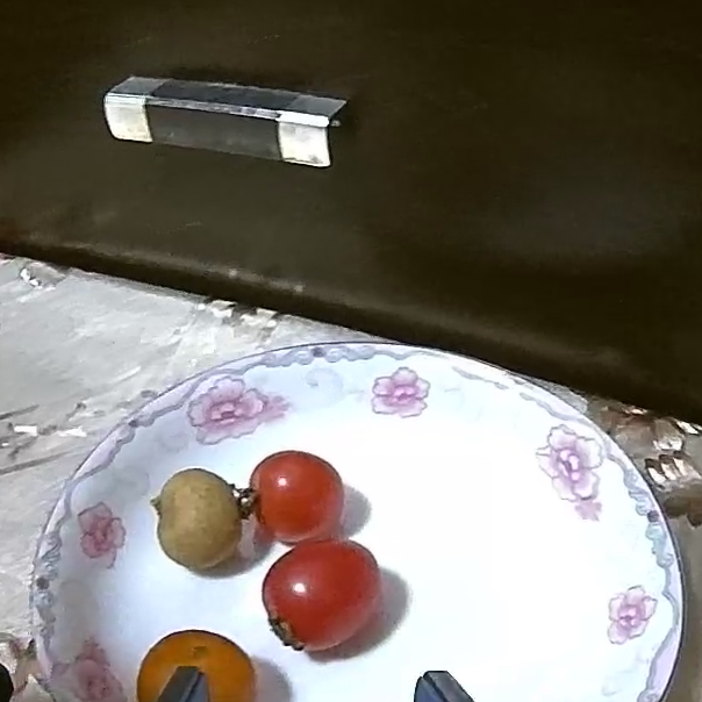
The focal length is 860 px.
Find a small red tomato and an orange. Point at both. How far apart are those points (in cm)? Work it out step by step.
Small red tomato: pixel (323, 587), depth ≈ 23.1 cm
Orange: pixel (188, 645), depth ≈ 21.7 cm
Gap in the image plane ≈ 3.7 cm
Depth gap = 23.1 - 21.7 = 1.4 cm
Total distance = √(gap in the image plane² + depth gap²) = √(3.7² + 1.4²) = 4.0 cm
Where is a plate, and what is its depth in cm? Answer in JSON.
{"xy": [517, 535], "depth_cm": 26.8}
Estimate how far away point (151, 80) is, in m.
0.297
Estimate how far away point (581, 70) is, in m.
0.239
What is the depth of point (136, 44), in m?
0.291
